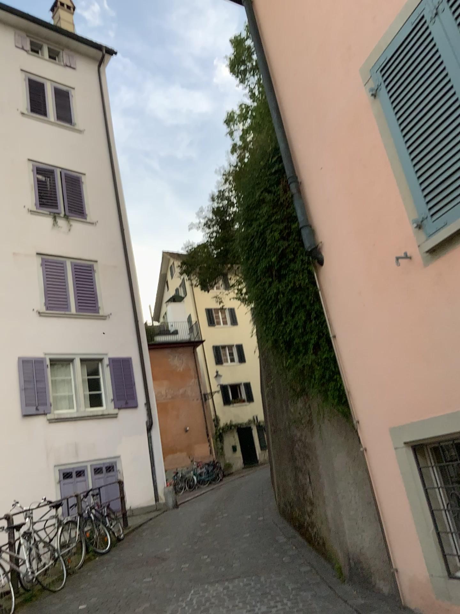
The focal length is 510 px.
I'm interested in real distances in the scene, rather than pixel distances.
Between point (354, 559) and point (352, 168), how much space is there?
342 cm

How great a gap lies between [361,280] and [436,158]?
1.19m

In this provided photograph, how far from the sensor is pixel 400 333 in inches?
150

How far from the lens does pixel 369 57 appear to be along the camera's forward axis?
392 centimetres

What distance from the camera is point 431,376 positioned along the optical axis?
11.5ft

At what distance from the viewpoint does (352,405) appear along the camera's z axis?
4.54 m

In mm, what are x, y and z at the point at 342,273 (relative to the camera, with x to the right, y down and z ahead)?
(977, -279, 4496)

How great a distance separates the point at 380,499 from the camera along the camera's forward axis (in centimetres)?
420

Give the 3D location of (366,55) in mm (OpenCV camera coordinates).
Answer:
(1044, -1922, 3955)

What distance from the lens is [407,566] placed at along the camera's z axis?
155 inches

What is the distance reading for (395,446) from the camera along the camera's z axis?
155 inches

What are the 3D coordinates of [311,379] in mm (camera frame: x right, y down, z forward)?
(773, 705, 4930)

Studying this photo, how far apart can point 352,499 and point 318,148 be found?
319 cm

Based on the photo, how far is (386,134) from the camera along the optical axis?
377 centimetres

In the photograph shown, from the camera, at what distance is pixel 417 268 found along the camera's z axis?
3580 mm
